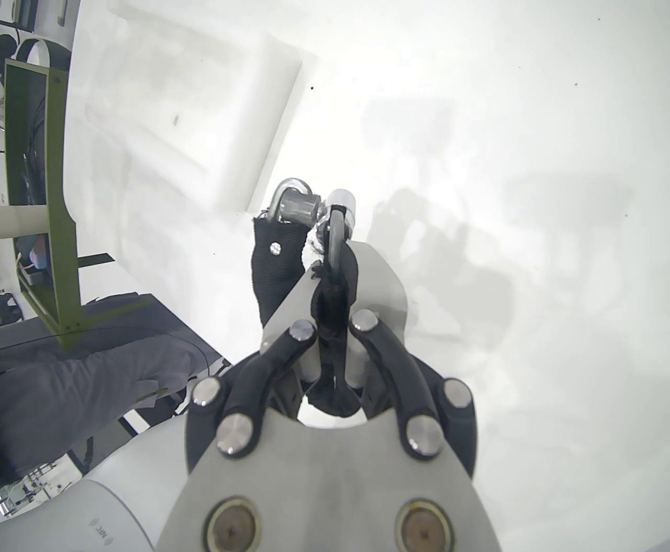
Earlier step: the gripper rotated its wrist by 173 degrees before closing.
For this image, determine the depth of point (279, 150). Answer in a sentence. In camera coordinates, point (279, 150) has a depth of 24.6 cm.
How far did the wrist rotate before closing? 173 degrees
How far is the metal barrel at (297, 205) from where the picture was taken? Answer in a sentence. The metal barrel at (297, 205) lies at roughly 10.7 cm from the camera.
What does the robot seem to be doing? The gripper seems to be holding a small black item with metal fittings over a white surface.
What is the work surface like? A plain white surface
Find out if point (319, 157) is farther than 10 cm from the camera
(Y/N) Y
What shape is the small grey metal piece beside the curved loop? It is a short cylinder.
